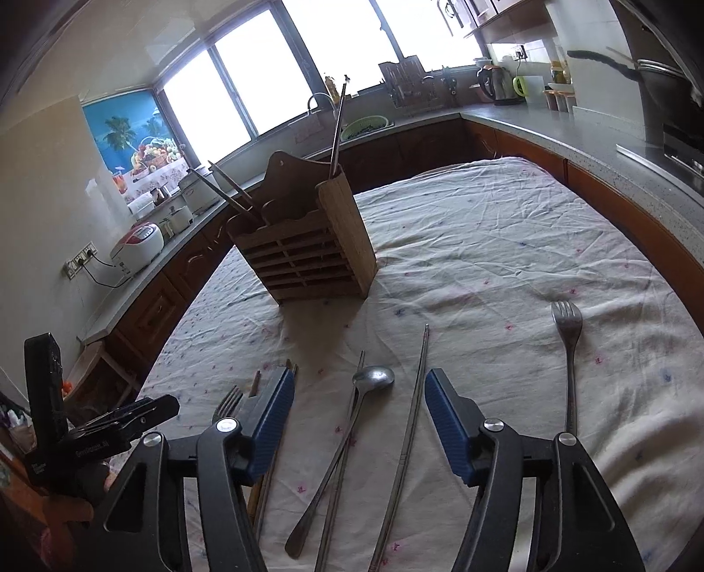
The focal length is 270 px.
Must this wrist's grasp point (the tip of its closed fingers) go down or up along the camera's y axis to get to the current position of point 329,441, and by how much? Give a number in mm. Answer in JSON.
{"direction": "down", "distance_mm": 75}

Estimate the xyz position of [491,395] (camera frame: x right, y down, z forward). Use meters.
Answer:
(0.099, 0.069, 0.174)

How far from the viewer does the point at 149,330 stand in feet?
2.927

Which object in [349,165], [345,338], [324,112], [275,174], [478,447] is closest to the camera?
[478,447]

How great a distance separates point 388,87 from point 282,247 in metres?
1.618

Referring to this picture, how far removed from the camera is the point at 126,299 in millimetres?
811

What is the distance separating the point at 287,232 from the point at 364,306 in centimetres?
11.9

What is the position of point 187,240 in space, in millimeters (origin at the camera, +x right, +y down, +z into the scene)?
(-870, -317, 1160)

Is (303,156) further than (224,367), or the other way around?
(303,156)

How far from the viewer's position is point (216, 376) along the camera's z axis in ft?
1.014

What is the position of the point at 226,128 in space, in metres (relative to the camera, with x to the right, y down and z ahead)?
(-1.150, -1.523, 1.816)

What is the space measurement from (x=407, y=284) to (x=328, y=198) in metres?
0.129

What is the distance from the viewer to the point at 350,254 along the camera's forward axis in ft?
0.949

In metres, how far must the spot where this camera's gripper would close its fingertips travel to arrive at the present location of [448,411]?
0.053

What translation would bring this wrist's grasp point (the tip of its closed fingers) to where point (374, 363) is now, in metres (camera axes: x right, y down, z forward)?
(0.014, 0.019, 0.112)

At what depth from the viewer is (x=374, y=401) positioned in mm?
211

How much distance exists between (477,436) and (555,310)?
0.607 feet

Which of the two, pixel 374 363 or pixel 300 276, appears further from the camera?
pixel 300 276

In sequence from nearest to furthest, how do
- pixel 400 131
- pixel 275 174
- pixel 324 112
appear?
pixel 275 174 → pixel 400 131 → pixel 324 112

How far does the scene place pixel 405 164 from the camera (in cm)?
127.8

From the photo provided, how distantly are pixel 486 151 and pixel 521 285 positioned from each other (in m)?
0.982

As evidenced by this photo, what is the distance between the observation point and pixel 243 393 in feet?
0.891

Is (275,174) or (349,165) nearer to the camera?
(275,174)

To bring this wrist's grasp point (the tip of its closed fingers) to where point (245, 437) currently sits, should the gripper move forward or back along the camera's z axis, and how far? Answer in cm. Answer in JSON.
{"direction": "back", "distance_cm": 5.9}

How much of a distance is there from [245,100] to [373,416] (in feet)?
8.180

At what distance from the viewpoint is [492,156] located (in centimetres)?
86.6

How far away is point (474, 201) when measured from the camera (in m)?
0.392
